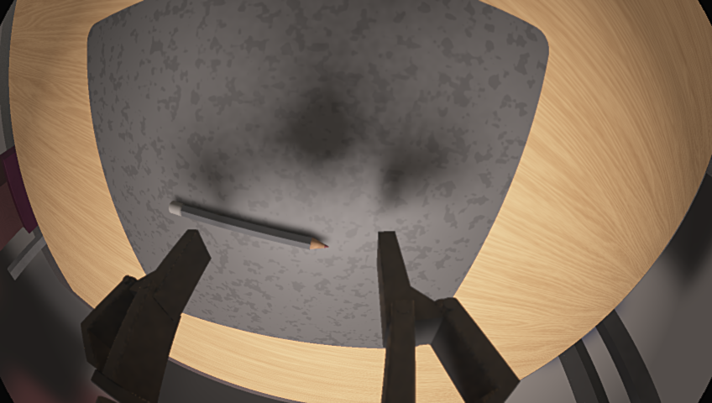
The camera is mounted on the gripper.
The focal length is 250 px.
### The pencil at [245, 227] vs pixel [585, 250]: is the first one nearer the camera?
Yes.

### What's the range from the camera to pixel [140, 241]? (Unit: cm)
Looks like 15.7 cm.

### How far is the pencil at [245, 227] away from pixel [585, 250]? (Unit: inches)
About 11.2 in apart.

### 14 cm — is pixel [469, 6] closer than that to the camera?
Yes.

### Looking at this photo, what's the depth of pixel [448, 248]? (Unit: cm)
15.0 cm, roughly.

